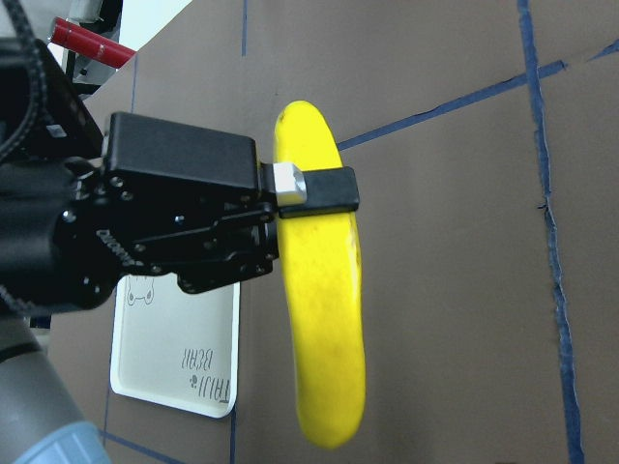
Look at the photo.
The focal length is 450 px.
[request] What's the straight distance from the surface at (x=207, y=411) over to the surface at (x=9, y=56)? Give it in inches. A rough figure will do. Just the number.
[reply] 21
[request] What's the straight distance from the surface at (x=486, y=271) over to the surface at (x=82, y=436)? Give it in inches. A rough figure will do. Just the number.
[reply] 12
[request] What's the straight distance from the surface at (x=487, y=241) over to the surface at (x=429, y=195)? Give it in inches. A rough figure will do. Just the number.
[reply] 3
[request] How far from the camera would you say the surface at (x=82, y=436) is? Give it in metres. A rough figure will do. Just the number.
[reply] 0.25
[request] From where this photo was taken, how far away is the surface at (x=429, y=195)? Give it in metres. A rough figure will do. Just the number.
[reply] 0.42
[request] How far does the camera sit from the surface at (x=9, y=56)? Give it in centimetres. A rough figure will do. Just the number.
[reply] 18
